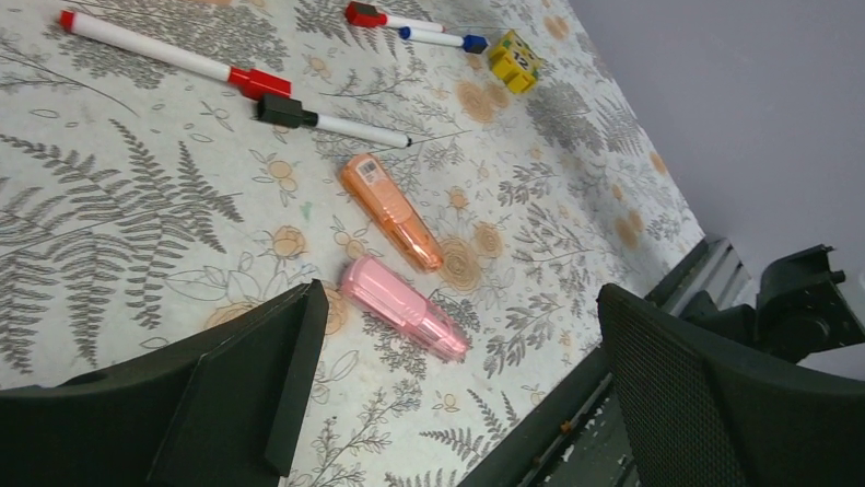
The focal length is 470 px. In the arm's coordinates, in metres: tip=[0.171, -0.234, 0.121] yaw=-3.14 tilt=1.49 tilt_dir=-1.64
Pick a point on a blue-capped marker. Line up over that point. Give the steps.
Blue-capped marker: pixel (471, 43)
Where the gripper would land: (305, 372)
Error right in the image ~ 0.094 m
Error up in the image ~ 0.327 m
Image right, in the arm's axes = (cos(yaw), sin(yaw)) = (cos(-3.14), sin(-3.14)) = (-1.000, -0.002)
Image up, in the arm's axes = (-sin(yaw), cos(yaw)) = (0.002, -1.000)
Move = error right * image right + error up * image up = 0.094 * (-1.000, -0.002) + 0.327 * (0.002, -1.000) = (-0.093, -0.327) m
Goal = tip + move = (0.171, -0.234) + (-0.093, -0.327) = (0.078, -0.561) m
Length of the move = sqrt((-0.093)**2 + (-0.327)**2) = 0.340 m
Already lined up (within 0.02 m)? 0.340 >= 0.02, so no
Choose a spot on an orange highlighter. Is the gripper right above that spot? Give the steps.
Orange highlighter: pixel (369, 183)
Where the gripper would land: (305, 372)
Error right in the image ~ 0.011 m
Error up in the image ~ 0.113 m
Image right, in the arm's axes = (cos(yaw), sin(yaw)) = (cos(-3.14), sin(-3.14)) = (-1.000, -0.002)
Image up, in the arm's axes = (-sin(yaw), cos(yaw)) = (0.002, -1.000)
Move = error right * image right + error up * image up = 0.011 * (-1.000, -0.002) + 0.113 * (0.002, -1.000) = (-0.011, -0.113) m
Goal = tip + move = (0.171, -0.234) + (-0.011, -0.113) = (0.160, -0.347) m
Length of the move = sqrt((-0.011)**2 + (-0.113)**2) = 0.114 m
Lined up (within 0.02 m)? 0.114 >= 0.02, so no
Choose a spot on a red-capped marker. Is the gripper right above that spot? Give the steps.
Red-capped marker: pixel (256, 82)
Where the gripper would land: (305, 372)
Error right in the image ~ -0.065 m
Error up in the image ~ 0.147 m
Image right, in the arm's axes = (cos(yaw), sin(yaw)) = (cos(-3.14), sin(-3.14)) = (-1.000, -0.002)
Image up, in the arm's axes = (-sin(yaw), cos(yaw)) = (0.002, -1.000)
Move = error right * image right + error up * image up = -0.065 * (-1.000, -0.002) + 0.147 * (0.002, -1.000) = (0.065, -0.147) m
Goal = tip + move = (0.171, -0.234) + (0.065, -0.147) = (0.236, -0.381) m
Length of the move = sqrt(0.065**2 + (-0.147)**2) = 0.161 m
Lined up (within 0.02 m)? 0.161 >= 0.02, so no
